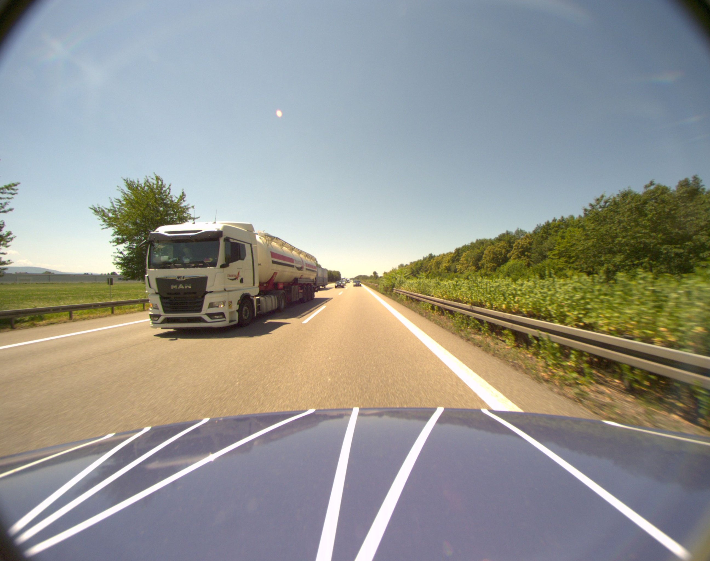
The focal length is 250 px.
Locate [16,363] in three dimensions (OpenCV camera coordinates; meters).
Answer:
(-7.67, 1.82, 5.63)

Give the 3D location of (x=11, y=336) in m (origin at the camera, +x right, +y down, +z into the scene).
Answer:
(-12.15, 1.88, 8.79)

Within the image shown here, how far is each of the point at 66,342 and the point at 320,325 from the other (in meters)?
7.68

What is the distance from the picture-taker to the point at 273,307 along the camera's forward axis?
37.5 ft

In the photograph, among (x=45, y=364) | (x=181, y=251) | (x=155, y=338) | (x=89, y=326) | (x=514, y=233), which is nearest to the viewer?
(x=45, y=364)

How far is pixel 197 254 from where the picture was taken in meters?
9.58

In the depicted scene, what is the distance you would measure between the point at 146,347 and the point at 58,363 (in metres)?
1.53

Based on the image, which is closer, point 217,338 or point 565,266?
point 217,338

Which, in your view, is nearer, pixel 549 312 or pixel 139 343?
pixel 549 312

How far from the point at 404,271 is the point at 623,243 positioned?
3025 cm

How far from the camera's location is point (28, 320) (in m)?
11.5

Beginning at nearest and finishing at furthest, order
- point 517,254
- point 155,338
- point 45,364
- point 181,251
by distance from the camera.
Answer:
point 45,364, point 155,338, point 181,251, point 517,254

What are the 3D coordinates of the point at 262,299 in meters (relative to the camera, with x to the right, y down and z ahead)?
(-4.14, 0.70, 10.99)

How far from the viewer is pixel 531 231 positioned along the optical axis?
70.5m

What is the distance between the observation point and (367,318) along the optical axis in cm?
1053

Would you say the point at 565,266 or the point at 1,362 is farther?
the point at 565,266

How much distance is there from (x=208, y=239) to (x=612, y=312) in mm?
9433

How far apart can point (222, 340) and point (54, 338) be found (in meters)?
6.28

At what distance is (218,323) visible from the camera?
753 cm

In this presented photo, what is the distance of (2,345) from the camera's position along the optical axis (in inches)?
292

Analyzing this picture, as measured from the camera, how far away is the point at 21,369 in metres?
5.17

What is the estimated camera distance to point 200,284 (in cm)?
744

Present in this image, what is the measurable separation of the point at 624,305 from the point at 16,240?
2474 centimetres
